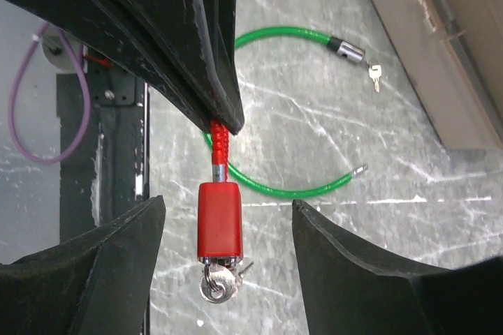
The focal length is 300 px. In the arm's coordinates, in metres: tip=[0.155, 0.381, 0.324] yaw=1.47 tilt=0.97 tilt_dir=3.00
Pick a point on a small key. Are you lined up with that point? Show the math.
Small key: at (375, 72)
Where the gripper would land, going straight down: (226, 204)
Gap right in the picture ≈ 0.240 m
Gap up in the picture ≈ 0.201 m
Picture right, in the arm's axes = (cos(yaw), sin(yaw)) = (cos(1.47), sin(1.47)) = (0.101, 0.995)
Picture up, in the arm's axes = (-sin(yaw), cos(yaw)) = (-0.995, 0.101)
Move = gap right * picture right + gap up * picture up = 0.240 * (0.101, 0.995) + 0.201 * (-0.995, 0.101) = (-0.176, 0.259) m
Target = tip + move = (0.155, 0.381) + (-0.176, 0.259) = (-0.021, 0.640) m
Distance to move = sqrt((-0.176)^2 + 0.259^2) = 0.313 m
Lined up (within 0.02 m)? 0.313 >= 0.02, so no
